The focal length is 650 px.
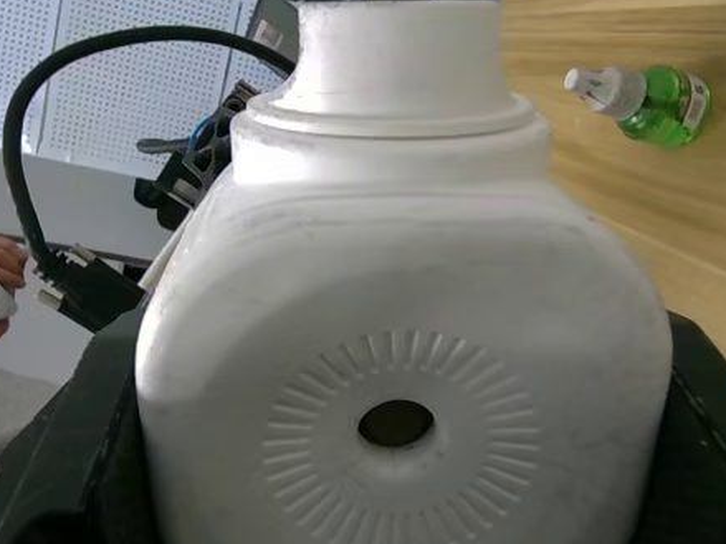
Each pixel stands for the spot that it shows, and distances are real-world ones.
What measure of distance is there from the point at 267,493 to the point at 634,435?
0.04 metres

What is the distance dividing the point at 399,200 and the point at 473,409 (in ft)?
0.08

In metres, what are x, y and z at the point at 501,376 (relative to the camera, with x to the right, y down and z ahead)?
(0.014, 0.011, 0.067)

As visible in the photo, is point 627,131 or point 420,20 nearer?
point 420,20

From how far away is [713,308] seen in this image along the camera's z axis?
1.072 feet

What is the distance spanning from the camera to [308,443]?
0.07 metres

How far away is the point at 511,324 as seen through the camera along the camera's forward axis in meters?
0.07

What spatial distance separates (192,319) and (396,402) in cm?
2.3

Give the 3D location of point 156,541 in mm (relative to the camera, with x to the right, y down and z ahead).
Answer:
(-24, 31, 73)

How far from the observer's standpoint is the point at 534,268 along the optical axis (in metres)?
0.06

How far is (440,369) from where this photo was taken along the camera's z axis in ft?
0.22

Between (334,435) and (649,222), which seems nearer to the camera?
(334,435)

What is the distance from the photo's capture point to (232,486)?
0.226 feet

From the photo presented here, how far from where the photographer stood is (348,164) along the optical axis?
0.06m

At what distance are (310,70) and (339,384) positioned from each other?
3.3cm

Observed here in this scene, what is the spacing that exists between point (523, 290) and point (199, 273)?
3.1 cm

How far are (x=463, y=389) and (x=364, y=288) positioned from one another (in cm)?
1.6

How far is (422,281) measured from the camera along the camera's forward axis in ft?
0.21

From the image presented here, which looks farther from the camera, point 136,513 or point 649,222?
point 649,222

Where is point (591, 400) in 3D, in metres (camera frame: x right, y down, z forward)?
(0.023, 0.013, 0.068)

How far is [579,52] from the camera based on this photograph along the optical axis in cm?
46.8
